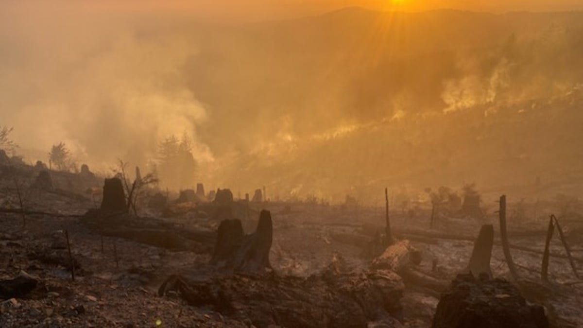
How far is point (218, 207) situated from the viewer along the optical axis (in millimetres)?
48500

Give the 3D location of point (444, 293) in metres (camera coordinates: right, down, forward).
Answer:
(6.97, 5.92, 19.69)

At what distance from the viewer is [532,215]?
60.0 metres

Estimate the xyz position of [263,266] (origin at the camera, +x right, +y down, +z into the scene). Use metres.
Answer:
(-1.80, 6.56, 27.73)

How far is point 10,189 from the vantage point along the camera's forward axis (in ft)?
147

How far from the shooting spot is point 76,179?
6538cm

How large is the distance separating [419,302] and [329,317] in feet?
30.0

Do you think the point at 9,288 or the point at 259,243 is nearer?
the point at 9,288

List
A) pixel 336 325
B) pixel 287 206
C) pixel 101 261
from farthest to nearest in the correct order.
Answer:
pixel 287 206
pixel 101 261
pixel 336 325

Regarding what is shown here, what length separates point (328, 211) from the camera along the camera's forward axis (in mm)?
62094

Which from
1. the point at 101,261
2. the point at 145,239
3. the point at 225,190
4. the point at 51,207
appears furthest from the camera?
the point at 225,190

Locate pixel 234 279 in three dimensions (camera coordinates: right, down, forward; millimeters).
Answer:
(-2785, 5666, 21234)

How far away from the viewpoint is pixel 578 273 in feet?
119

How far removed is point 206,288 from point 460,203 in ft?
164

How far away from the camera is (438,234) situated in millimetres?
47062

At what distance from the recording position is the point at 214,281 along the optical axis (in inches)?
820

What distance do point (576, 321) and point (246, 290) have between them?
1952cm

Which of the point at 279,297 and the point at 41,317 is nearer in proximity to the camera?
the point at 41,317

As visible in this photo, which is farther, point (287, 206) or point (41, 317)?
point (287, 206)

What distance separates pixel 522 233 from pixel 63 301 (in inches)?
1817

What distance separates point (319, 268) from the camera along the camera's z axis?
111ft

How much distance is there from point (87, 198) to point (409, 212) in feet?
132

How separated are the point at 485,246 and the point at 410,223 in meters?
22.4
